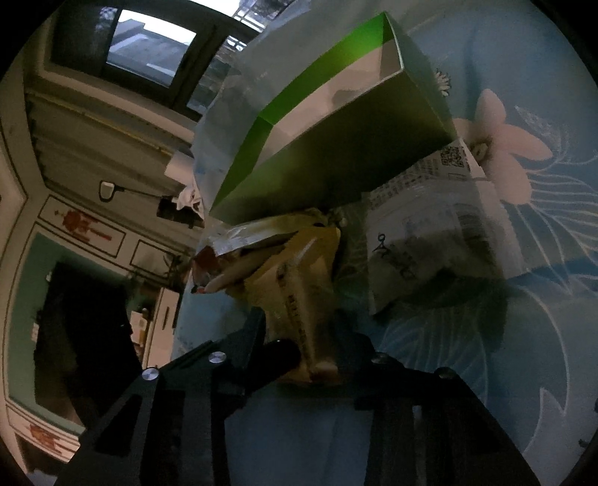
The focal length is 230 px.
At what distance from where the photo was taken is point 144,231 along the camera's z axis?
2.093 meters

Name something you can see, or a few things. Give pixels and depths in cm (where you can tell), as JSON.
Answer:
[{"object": "window", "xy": [149, 45]}, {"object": "dark doorway", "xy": [82, 336]}, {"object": "QR code", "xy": [453, 156]}, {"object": "box", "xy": [336, 149], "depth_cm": 12.2}]

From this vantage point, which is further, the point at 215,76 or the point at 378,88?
the point at 215,76

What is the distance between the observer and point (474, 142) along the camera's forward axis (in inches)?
3.49

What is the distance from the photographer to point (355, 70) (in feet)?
0.685

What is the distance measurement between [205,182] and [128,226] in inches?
79.79

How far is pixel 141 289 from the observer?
197.8 centimetres

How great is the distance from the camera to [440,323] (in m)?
0.081

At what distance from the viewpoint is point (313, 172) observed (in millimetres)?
148

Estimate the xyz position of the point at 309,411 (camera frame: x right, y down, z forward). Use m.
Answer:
(0.007, 0.092, 0.113)

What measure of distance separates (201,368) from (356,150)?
128mm

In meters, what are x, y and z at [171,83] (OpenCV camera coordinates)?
(-0.730, -0.996, 0.916)

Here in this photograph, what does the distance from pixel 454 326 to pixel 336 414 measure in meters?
0.074

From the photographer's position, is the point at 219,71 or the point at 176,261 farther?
the point at 176,261

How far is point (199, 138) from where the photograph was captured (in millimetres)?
660

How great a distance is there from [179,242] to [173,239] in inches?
3.01

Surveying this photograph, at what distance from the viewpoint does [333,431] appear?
0.094 m

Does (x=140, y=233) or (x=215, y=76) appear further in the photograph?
(x=140, y=233)
